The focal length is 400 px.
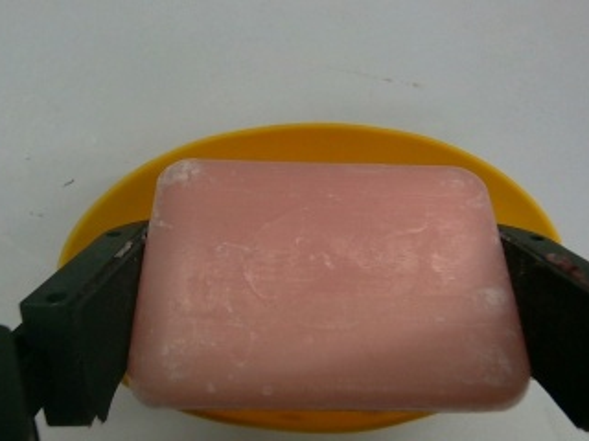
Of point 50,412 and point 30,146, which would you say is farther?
point 30,146

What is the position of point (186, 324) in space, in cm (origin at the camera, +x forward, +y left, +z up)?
(7.2, 2.0, -1.9)

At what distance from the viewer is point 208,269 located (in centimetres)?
7.6

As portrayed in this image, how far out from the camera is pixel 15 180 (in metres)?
0.154

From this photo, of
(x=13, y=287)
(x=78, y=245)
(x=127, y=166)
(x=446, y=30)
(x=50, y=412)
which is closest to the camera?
(x=50, y=412)

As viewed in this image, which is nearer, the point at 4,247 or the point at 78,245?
the point at 78,245

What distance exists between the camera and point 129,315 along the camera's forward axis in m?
0.075

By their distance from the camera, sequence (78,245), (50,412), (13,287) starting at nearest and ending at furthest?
1. (50,412)
2. (78,245)
3. (13,287)

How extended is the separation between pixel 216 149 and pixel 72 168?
0.084m

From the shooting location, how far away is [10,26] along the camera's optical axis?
0.176 metres

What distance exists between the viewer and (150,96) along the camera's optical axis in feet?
0.568

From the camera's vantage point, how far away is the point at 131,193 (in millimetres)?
91

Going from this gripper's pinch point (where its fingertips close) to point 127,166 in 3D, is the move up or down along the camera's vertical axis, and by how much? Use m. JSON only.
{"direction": "up", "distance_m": 0.029}

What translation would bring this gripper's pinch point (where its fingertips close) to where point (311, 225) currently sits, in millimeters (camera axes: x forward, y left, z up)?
(-33, 2, 6)

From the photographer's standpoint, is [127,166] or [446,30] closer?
[127,166]

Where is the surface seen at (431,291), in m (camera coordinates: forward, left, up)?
(0.077, -0.026, -0.013)

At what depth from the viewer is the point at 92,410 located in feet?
0.209

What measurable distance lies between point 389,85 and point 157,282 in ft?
0.509

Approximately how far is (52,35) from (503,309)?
209mm

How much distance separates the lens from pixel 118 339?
7.1 centimetres

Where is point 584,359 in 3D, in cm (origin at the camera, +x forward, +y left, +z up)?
(6.7, -4.8, -2.3)

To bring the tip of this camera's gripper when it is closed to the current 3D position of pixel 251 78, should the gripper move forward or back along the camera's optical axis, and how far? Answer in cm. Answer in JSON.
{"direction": "forward", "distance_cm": 7.0}

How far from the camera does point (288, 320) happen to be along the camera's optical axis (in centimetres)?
7.3

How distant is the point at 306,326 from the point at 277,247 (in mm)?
16

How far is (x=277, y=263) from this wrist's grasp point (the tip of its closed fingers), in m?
0.037

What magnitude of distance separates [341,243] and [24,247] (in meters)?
0.131

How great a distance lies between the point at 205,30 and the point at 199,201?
140 mm
